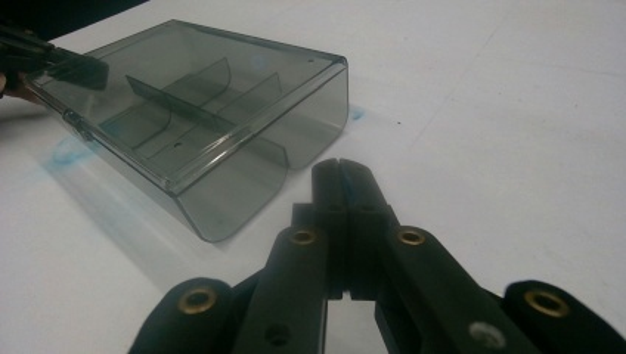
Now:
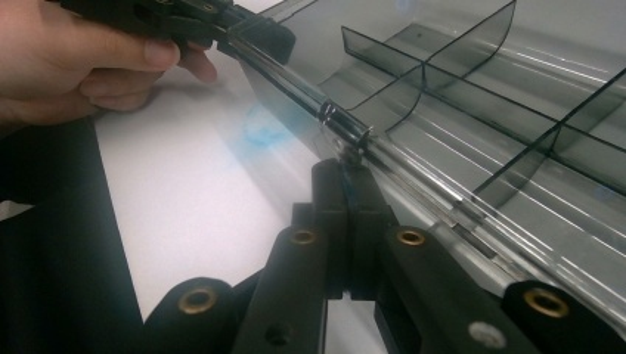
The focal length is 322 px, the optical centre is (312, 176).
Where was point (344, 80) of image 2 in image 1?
[134, 113]
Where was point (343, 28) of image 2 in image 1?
[127, 77]
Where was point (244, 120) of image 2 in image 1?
[55, 148]
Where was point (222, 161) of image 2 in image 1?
[33, 176]
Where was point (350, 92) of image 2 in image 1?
[137, 120]
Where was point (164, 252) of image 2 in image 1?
out of view
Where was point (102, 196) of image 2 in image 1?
out of view
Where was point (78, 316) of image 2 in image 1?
out of view
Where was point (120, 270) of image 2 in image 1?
out of view
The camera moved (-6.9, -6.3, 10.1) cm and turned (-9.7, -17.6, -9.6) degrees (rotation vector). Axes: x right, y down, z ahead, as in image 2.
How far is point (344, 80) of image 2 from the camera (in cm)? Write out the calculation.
In image 1: (134, 113)
Lens distortion: small
With the camera's turn undone = (134, 113) rotated by (9.7, 17.6, 9.6) degrees = (258, 44)
Disparity in x = 258 - 344 = -86 px
Pixels from centre = 258 - 312 = -54 px
Depth = (focal length · move right - pixels from centre · move ahead) / disparity = (322 · (-6.9) - (-54) · 10.1) / (-86) = (-2221.8 - (-545.4)) / (-86) = -1676.4 / (-86) = 19.5 cm
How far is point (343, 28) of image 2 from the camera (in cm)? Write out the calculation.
In image 1: (127, 77)
Lens distortion: small
With the camera's turn undone = (127, 77) rotated by (9.7, 17.6, 9.6) degrees = (255, 7)
Disparity in x = 255 - 343 = -88 px
Pixels from centre = 255 - 312 = -57 px
Depth = (focal length · move right - pixels from centre · move ahead) / disparity = (322 · (-6.9) - (-57) · 10.1) / (-88) = (-2221.8 - (-575.7)) / (-88) = -1646.1 / (-88) = 18.7 cm
